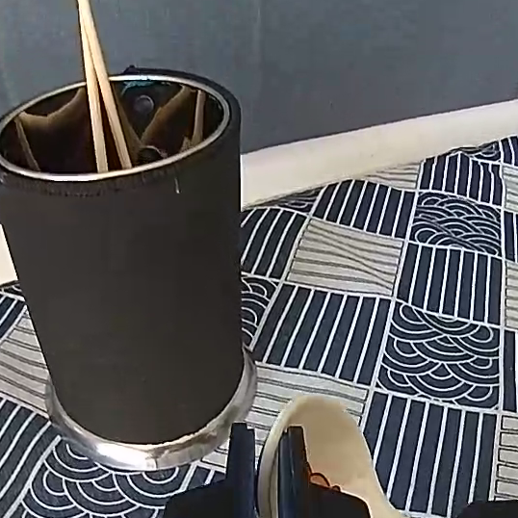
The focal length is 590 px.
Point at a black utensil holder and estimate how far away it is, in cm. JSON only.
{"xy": [126, 258], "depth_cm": 21.3}
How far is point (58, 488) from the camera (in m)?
0.275
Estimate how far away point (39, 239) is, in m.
0.209
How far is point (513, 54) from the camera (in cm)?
57.3
